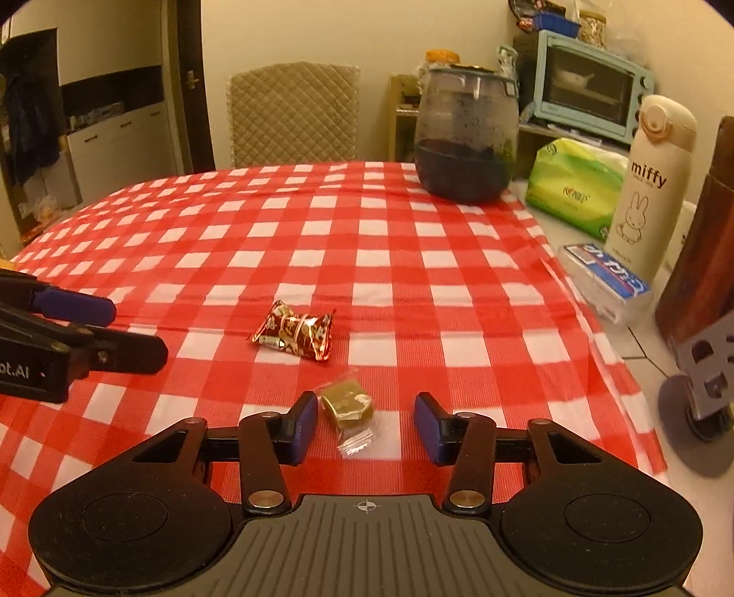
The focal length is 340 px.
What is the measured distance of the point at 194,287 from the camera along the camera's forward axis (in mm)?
252

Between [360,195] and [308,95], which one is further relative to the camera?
[308,95]

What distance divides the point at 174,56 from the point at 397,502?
11.496 feet

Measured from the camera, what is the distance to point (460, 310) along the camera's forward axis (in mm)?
227

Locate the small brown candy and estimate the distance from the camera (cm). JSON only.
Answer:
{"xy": [347, 404], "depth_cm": 15.8}

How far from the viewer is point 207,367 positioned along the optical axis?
7.48 inches

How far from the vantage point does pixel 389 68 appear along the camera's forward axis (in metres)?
0.995

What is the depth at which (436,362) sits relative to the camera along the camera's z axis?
194mm

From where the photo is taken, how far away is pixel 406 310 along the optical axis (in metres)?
0.228

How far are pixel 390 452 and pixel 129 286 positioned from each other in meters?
0.265

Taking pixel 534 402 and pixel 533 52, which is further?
pixel 533 52

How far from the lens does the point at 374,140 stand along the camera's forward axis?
117.3 centimetres

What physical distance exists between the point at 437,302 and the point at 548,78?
982mm

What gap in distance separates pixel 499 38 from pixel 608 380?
4.266ft

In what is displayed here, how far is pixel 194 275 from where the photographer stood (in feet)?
0.871

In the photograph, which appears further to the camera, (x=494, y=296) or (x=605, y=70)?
(x=605, y=70)

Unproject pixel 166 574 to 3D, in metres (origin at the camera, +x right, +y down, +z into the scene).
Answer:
(-0.029, 0.038, 0.033)

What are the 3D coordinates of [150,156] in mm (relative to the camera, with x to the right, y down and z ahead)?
(-1826, -1360, 2247)

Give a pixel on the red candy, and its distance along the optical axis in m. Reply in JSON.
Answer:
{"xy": [294, 329], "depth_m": 0.201}
